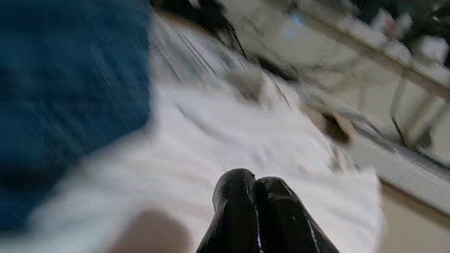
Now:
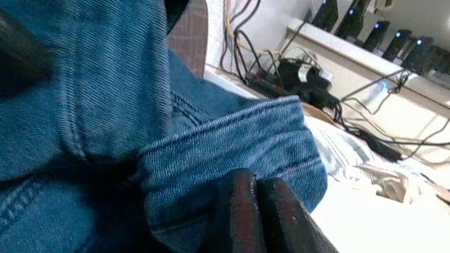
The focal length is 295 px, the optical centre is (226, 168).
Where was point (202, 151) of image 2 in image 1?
out of view
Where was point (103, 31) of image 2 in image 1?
out of view
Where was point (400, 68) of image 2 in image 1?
out of view
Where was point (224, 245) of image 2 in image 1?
on the gripper
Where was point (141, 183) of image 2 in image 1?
out of view
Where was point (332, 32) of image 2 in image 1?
out of view
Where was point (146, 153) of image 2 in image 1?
out of view
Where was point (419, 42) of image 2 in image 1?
out of view
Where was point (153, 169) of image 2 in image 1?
out of view
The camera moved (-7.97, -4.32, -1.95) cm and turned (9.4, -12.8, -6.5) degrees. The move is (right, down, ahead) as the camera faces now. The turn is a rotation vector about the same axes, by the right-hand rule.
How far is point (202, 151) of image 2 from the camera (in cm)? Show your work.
Match in image 1: out of view, so can't triangulate
Estimated depth ≈ 11.0 cm
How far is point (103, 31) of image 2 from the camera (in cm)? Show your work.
Match in image 1: out of view, so can't triangulate
Estimated depth ≈ 11.0 cm
